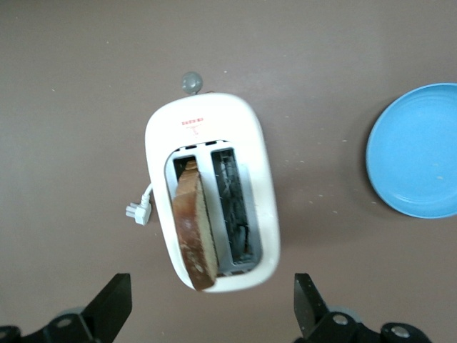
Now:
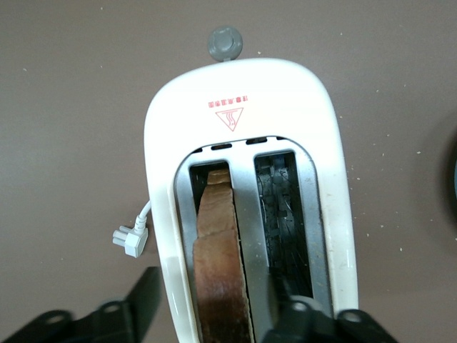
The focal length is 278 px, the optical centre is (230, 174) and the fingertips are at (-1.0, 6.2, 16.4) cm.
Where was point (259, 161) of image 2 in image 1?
[219, 155]
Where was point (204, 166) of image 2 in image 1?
[182, 158]
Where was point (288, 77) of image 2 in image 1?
[227, 105]
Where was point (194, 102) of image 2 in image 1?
[173, 121]
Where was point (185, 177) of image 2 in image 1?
[171, 166]
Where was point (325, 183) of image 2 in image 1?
[252, 166]
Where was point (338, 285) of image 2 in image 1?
[262, 225]
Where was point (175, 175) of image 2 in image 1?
[164, 165]
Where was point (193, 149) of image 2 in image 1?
[175, 149]
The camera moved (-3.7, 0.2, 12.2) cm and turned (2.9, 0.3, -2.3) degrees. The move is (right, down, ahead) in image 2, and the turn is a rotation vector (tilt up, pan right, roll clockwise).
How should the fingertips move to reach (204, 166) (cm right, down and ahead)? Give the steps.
Match in image 1: (182, 158)
Lens distortion: small
Without the rotation = (182, 158) rotated by (-2.9, -0.3, 2.3) degrees = (181, 170)
Shift in x = 181 - 204 = -23 px
Pixels from centre = 181 - 230 = -49 px
Depth = (focal length * move right - pixels from centre * move ahead) / shift = (278 * (-3.7) - (-49) * 12.2) / (-23) = (-1028.6 - (-597.8)) / (-23) = -430.8 / (-23) = 18.7 cm
Right of the camera = (x - centre x) * depth / focal length = (204 - 230) * 18.7 / 278 = -1.7 cm
Down from the camera = (y - centre y) * depth / focal length = (166 - 174) * 18.7 / 278 = -0.5 cm
From the fingertips = (right, down, depth) - fingertips = (-1.7, -0.5, 18.7) - (-1.0, 6.2, 16.4) = (-0.7, -6.7, 2.3) cm
Would the fingertips close on that exact spot? no
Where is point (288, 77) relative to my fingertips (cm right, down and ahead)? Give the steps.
Match in image 1: (227, 105)
Lens distortion: small
Without the rotation = (227, 105) rotated by (-2.9, -0.3, 2.3) degrees = (228, 120)
Shift in x = 228 - 288 = -60 px
Pixels from centre = 228 - 230 = -2 px
Depth = (focal length * move right - pixels from centre * move ahead) / shift = (278 * (-3.7) - (-2) * 12.2) / (-60) = (-1028.6 - (-24.4)) / (-60) = -1004.2 / (-60) = 16.7 cm
Right of the camera = (x - centre x) * depth / focal length = (288 - 230) * 16.7 / 278 = 3.5 cm
Down from the camera = (y - centre y) * depth / focal length = (77 - 174) * 16.7 / 278 = -5.8 cm
From the fingertips = (right, down, depth) - fingertips = (3.5, -5.8, 16.7) - (-1.0, 6.2, 16.4) = (4.5, -12.0, 0.3) cm
Would the fingertips close on that exact spot? no
